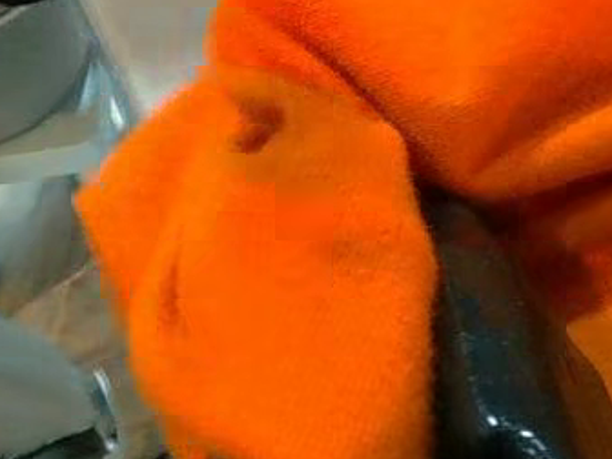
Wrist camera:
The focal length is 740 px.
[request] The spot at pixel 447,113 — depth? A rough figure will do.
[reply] approximately 0.08 m
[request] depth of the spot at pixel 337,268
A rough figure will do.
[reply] approximately 0.06 m
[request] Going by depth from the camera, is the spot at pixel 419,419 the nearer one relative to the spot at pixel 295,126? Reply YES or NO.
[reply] YES
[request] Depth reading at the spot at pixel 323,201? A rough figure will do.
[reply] approximately 0.07 m
